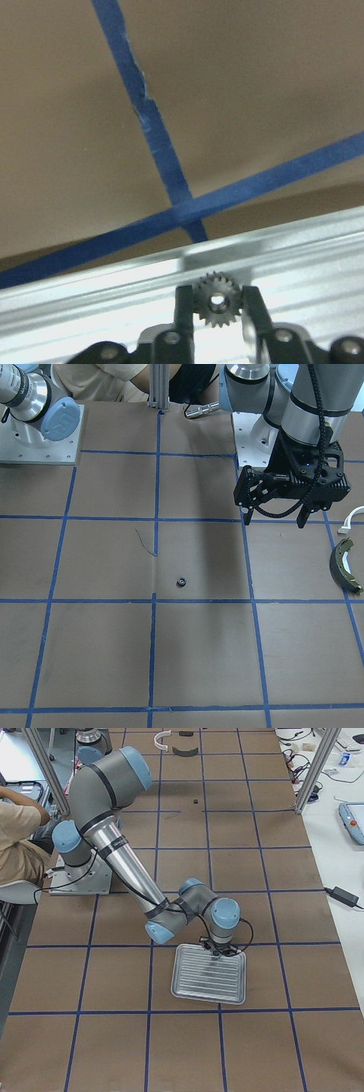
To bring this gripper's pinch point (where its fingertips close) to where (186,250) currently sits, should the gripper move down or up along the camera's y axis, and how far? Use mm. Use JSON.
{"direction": "up", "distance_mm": 28}

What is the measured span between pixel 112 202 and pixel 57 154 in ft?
0.104

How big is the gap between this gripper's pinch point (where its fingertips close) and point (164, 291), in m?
0.025

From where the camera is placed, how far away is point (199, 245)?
15.3 cm

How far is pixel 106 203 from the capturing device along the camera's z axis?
160 millimetres

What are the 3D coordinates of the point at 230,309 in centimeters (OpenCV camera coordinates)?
(1.9, 4.9, 13.4)

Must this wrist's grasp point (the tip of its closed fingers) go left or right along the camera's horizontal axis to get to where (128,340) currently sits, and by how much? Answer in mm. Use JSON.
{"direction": "left", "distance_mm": 41}

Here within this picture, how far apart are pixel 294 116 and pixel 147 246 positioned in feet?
0.289

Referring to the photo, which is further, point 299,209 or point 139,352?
point 299,209

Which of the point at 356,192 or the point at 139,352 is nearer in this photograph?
the point at 139,352

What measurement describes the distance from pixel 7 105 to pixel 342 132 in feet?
0.480

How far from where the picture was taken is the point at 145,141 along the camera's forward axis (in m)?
0.155

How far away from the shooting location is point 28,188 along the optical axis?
0.521 ft

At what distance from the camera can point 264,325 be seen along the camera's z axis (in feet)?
0.383

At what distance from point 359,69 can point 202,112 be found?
2.76 inches

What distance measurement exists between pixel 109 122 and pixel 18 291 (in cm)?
8.5

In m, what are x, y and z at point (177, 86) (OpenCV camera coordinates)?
(-0.002, -0.041, 0.151)

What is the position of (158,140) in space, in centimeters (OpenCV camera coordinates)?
(-1.0, -1.8, 15.5)

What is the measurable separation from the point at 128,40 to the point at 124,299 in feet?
0.378

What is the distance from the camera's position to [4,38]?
5.86 inches

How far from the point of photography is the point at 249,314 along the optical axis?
124 mm

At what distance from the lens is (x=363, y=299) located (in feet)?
0.541

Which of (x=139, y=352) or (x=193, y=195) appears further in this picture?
(x=193, y=195)

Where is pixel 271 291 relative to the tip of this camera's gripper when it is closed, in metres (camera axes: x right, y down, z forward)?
(0.026, -0.007, 0.004)

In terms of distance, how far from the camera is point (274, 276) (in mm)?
163
